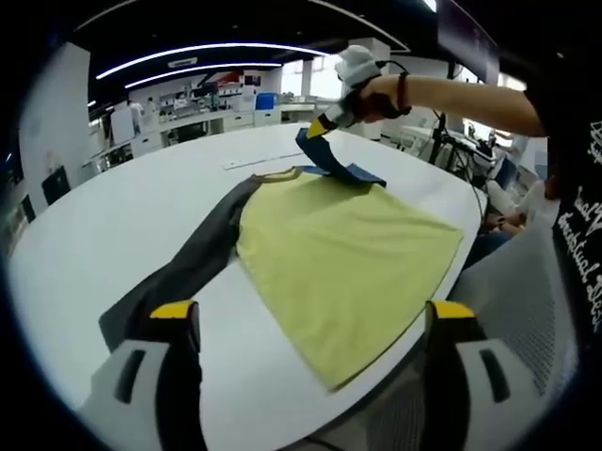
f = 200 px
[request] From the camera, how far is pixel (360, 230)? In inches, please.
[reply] 12.8 in from the camera.
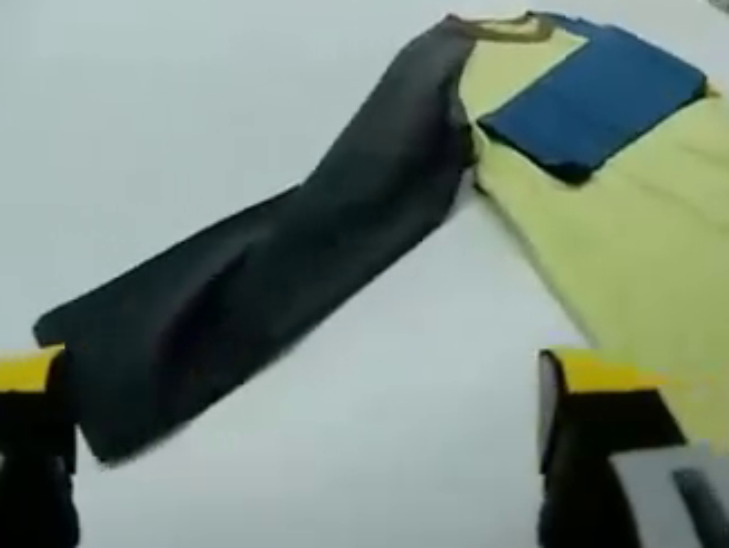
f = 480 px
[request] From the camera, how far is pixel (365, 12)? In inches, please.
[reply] 17.9 in from the camera.
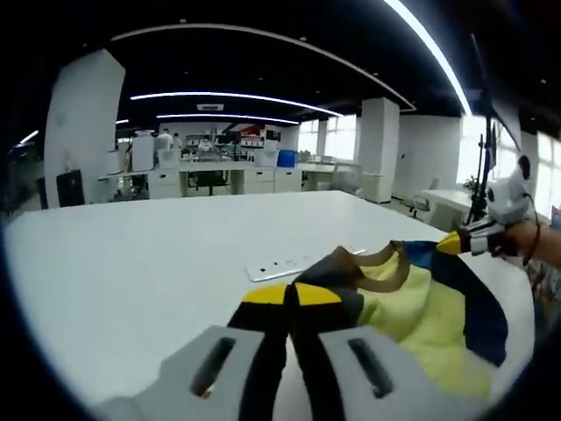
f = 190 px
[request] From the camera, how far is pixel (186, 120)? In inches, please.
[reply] 211.4 in from the camera.
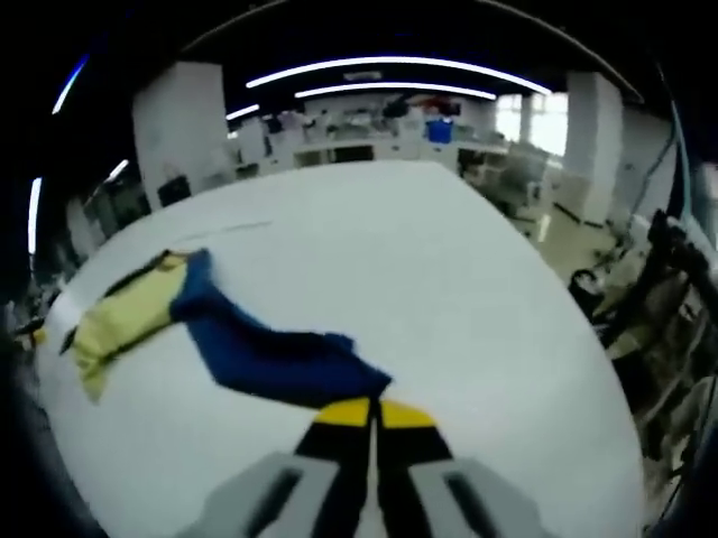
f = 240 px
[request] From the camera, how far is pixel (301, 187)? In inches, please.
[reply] 24.2 in from the camera.
